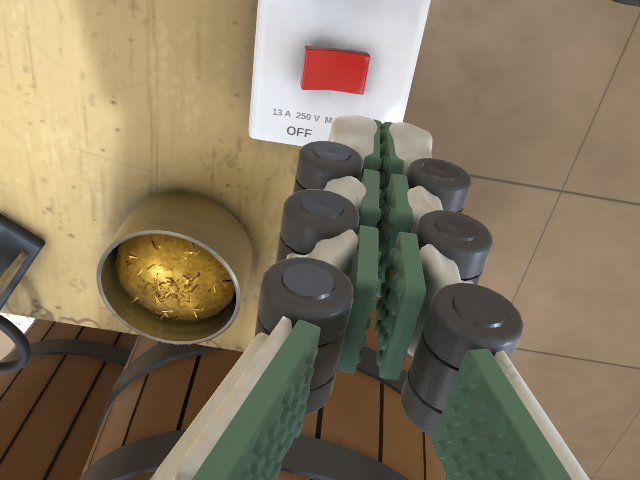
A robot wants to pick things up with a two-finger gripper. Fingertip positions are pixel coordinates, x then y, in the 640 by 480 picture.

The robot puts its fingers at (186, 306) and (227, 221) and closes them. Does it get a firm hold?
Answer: No

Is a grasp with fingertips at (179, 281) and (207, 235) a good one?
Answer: No

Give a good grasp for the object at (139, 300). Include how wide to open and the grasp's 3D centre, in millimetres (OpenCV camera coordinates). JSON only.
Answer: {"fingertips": [[97, 218], [267, 290]], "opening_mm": 86, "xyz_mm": [-64, 8, 280]}

